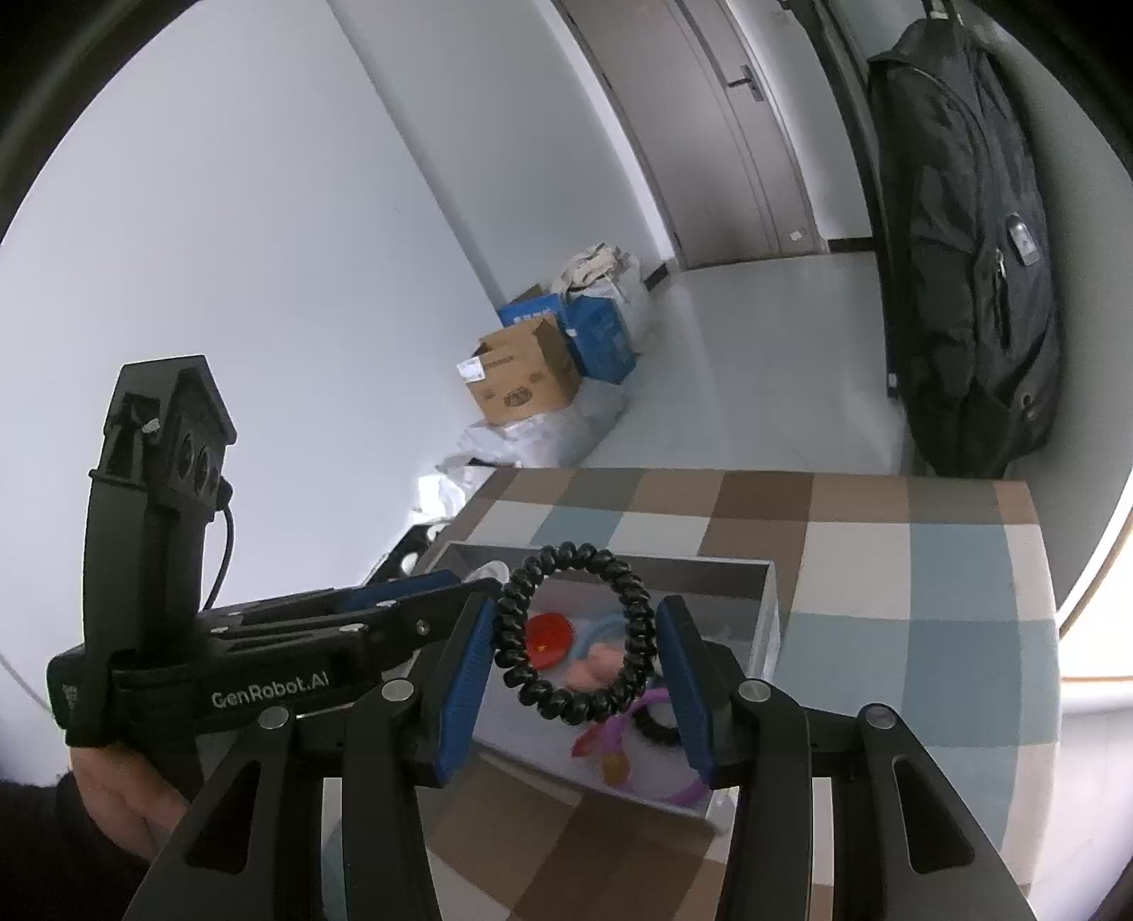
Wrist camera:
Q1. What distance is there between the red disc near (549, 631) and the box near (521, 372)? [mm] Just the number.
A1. 963

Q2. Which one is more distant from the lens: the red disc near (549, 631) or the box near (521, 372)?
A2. box

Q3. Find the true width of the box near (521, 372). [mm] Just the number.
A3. 291

